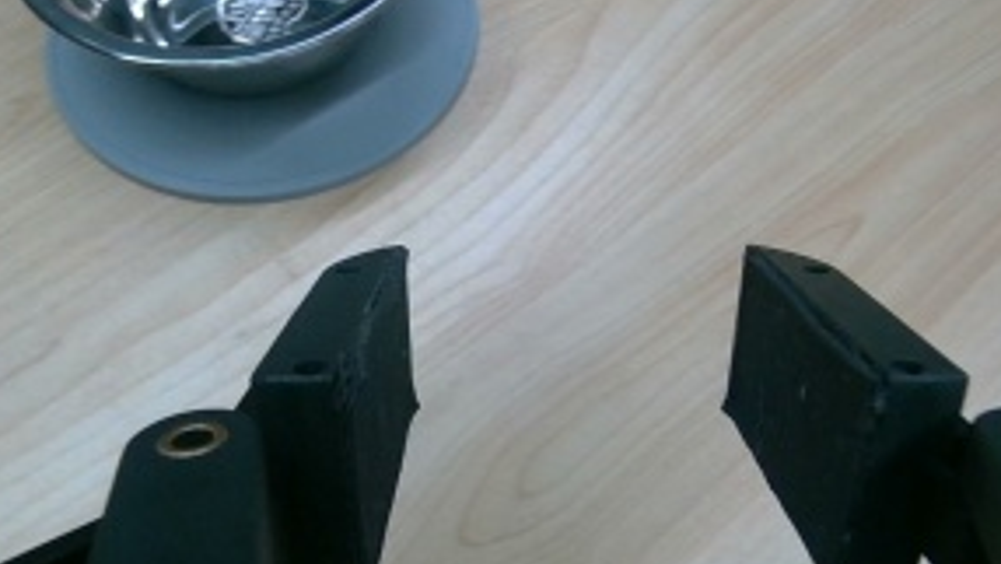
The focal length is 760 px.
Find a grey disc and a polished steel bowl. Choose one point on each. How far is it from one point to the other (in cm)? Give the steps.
Grey disc: pixel (211, 148), depth ~ 26.4 cm
Polished steel bowl: pixel (225, 1), depth ~ 28.9 cm
Offset across the image ~ 6.3 cm
Depth offset = 28.9 - 26.4 = 2.5 cm
Total distance = sqrt(offset across the image**2 + depth offset**2) = sqrt(6.3**2 + 2.5**2) = 6.8 cm
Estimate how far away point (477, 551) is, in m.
0.216
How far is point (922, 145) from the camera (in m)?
0.282
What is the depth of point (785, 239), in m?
0.262
